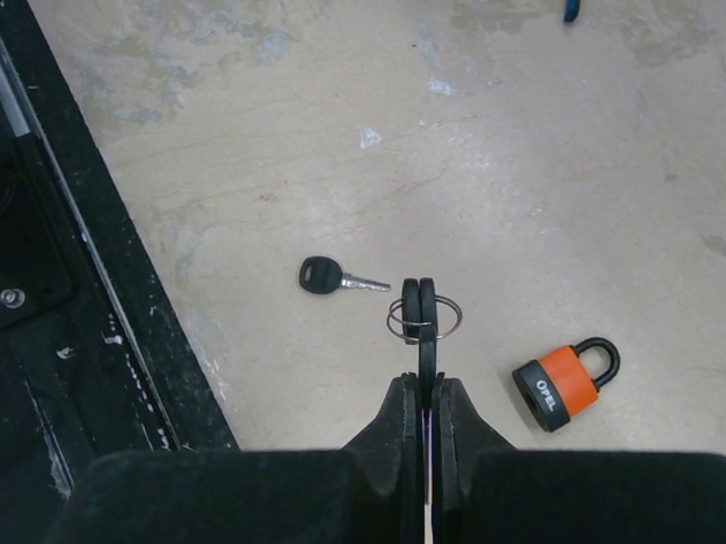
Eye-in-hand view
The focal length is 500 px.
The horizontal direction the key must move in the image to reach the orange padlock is right.
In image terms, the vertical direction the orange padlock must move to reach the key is up.
